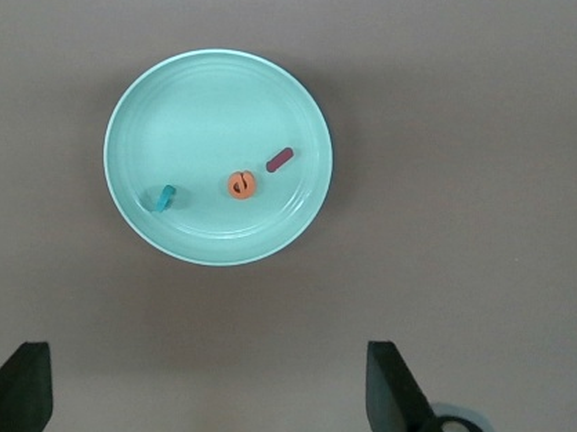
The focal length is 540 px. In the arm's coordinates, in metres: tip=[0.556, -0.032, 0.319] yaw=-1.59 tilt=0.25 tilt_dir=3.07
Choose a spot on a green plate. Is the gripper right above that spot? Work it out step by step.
Green plate: at (207, 116)
Spot straight below the gripper: (236, 101)
Gap right in the image: about -0.026 m
Gap up in the image: about -0.013 m
Image right, in the arm's axes = (cos(yaw), sin(yaw)) = (cos(-1.59), sin(-1.59)) = (-0.019, -1.000)
Image up, in the arm's axes = (-sin(yaw), cos(yaw)) = (1.000, -0.019)
Move = gap right * image right + gap up * image up = -0.026 * (-0.019, -1.000) + (-0.013) * (1.000, -0.019) = (-0.013, 0.026) m
Goal = tip + move = (0.556, -0.032) + (-0.013, 0.026) = (0.543, -0.006) m
Distance to move = sqrt((-0.013)^2 + 0.026^2) = 0.029 m
Lined up (within 0.02 m)? 0.029 >= 0.02, so no
